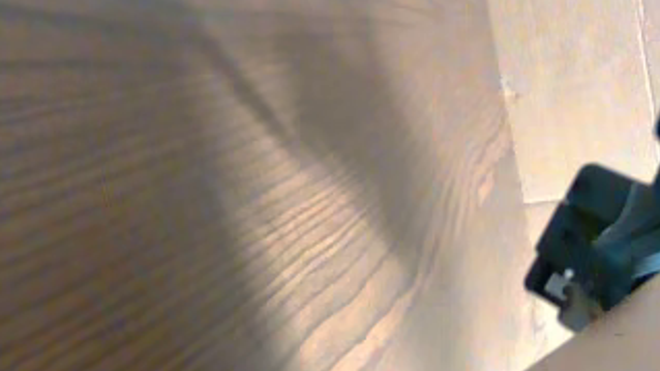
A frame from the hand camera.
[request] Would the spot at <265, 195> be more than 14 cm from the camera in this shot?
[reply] Yes.
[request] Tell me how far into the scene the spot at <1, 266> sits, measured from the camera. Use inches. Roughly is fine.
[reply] About 7 in from the camera.
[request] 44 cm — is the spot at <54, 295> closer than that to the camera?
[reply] Yes.
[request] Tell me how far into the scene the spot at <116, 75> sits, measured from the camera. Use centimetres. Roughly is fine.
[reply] 23 cm from the camera.
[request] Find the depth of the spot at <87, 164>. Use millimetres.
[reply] About 209 mm from the camera.
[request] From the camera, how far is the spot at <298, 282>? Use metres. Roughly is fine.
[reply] About 0.33 m from the camera.
